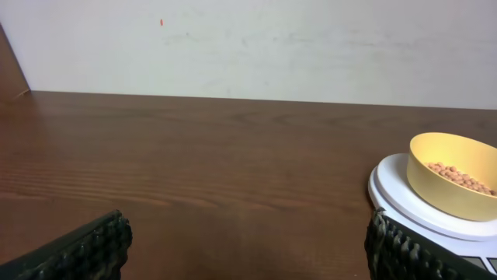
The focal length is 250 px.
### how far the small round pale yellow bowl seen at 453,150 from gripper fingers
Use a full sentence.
The small round pale yellow bowl seen at 453,150 lies roughly 352 millimeters from the fingertips.

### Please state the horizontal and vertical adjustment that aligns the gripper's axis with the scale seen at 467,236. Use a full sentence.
To line the gripper up with the scale seen at 467,236 in its own frame, it should move 224 millimeters right and 132 millimeters down.

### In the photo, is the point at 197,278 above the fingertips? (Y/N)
N.

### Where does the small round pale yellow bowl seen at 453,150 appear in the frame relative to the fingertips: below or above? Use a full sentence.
In the frame, the small round pale yellow bowl seen at 453,150 is above the fingertips.

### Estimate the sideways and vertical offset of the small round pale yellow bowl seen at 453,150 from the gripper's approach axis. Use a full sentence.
The alignment correction needed for the small round pale yellow bowl seen at 453,150 in the tool frame is 264 millimeters right and 83 millimeters down.

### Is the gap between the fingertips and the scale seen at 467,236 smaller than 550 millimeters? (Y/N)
Y.

